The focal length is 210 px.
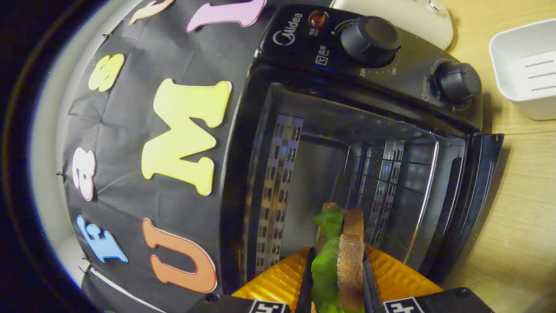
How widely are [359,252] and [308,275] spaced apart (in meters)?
0.033

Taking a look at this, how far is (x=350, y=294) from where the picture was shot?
0.080 metres

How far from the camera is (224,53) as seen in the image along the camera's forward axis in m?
0.500

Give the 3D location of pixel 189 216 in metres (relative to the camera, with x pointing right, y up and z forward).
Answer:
(-0.258, -0.181, 0.517)

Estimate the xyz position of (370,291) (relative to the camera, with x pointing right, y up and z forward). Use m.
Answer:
(0.038, -0.071, 0.067)

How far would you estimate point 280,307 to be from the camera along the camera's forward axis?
0.191ft

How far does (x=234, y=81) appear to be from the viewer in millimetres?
502

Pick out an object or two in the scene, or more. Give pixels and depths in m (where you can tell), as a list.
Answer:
- sandwich [339, 270]: 0.092 m
- oven [358, 143]

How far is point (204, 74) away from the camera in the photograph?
517 mm

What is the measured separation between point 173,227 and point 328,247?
1.879ft

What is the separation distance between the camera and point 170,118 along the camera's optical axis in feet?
1.782

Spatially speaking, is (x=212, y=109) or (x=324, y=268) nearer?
(x=324, y=268)

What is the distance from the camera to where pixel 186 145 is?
53.6cm

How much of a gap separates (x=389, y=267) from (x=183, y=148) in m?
0.567

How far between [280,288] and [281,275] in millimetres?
16

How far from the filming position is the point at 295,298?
7.1cm

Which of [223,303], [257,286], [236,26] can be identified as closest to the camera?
[223,303]
